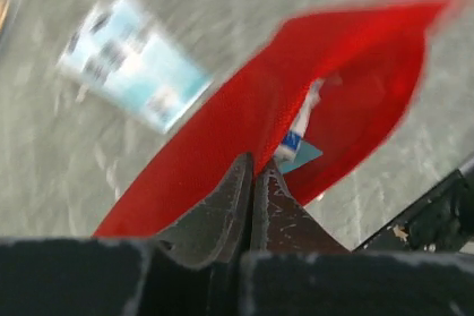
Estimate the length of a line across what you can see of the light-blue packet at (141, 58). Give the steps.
True size ≈ 7.2 cm
Edge pixels: (105, 97), (164, 34)
Apparent size = sqrt((164 - 105)^2 + (97 - 34)^2) = 86 px
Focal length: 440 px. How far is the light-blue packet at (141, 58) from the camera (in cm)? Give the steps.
Depth = focal length * true size / apparent size = 440 * 7.2 / 86 = 36.8 cm
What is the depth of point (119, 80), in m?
0.358
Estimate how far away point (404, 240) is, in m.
0.498
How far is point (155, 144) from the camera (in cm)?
37.3
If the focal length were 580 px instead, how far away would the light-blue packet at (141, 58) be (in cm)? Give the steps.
Depth = focal length * true size / apparent size = 580 * 7.2 / 86 = 48.6 cm
